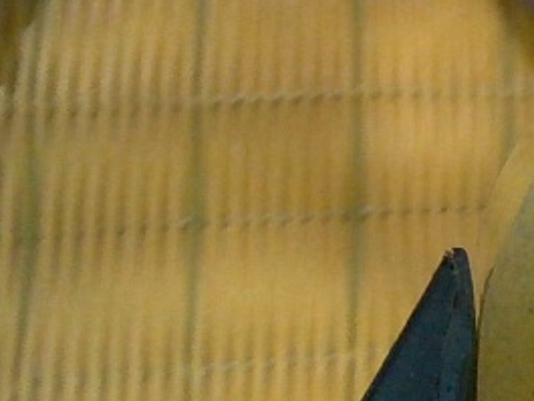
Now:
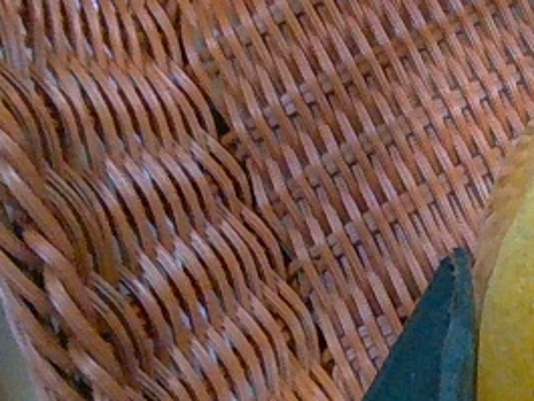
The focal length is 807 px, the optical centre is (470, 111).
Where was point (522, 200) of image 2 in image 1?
moved
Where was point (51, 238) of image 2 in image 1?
out of view
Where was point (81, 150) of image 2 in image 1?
out of view
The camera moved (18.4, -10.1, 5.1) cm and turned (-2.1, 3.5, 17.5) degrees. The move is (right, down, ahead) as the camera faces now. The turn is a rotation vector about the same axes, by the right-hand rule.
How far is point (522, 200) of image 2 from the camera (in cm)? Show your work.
Same point in image 1: it moved, so can't triangulate
Depth by eye: about 8.5 cm
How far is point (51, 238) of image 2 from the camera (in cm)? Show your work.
Same point in image 1: out of view, so can't triangulate
Depth by eye: about 14.5 cm
